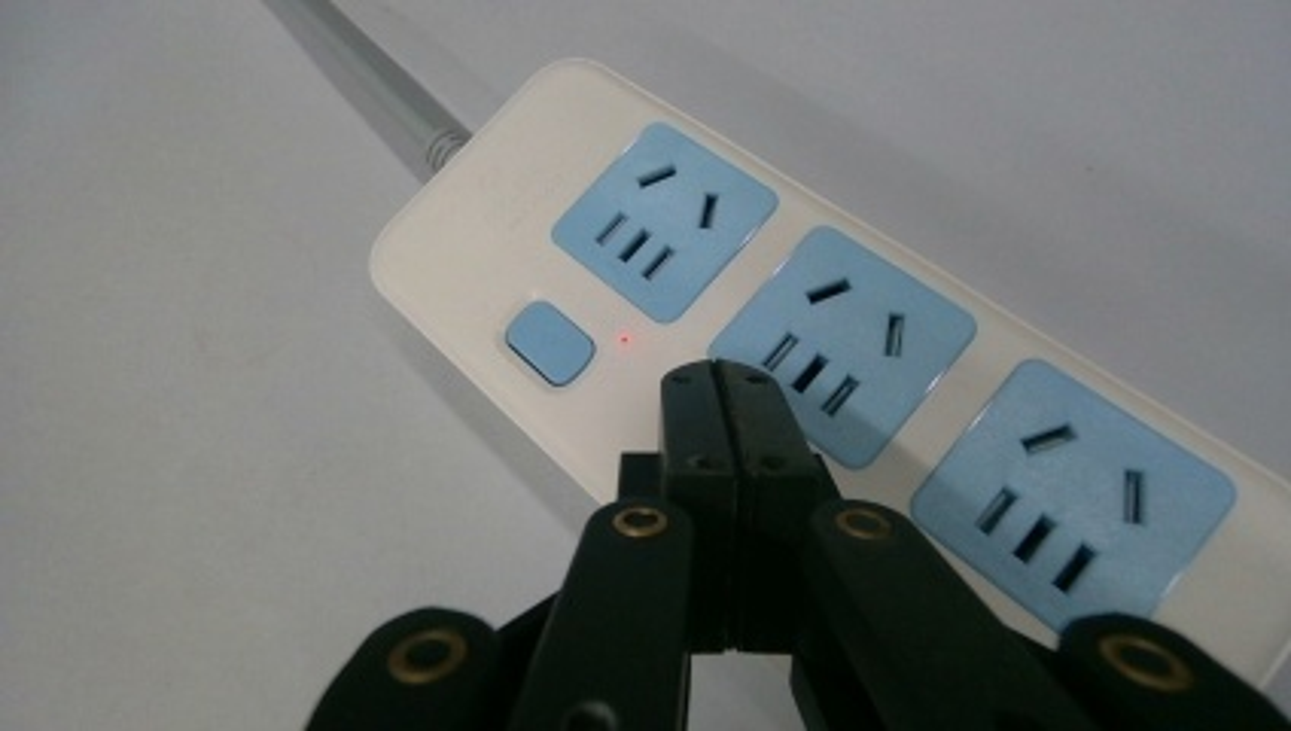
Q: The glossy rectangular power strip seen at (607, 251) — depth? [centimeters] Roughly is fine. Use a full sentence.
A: In camera coordinates, the glossy rectangular power strip seen at (607, 251) has a depth of 13 centimetres.
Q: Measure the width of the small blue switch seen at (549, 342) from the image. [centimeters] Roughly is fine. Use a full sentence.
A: To grasp the small blue switch seen at (549, 342), the gripper must open about 1 centimetre.
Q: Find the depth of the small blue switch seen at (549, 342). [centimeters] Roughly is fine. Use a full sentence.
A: The distance between the camera and the small blue switch seen at (549, 342) comes out to 13 centimetres.
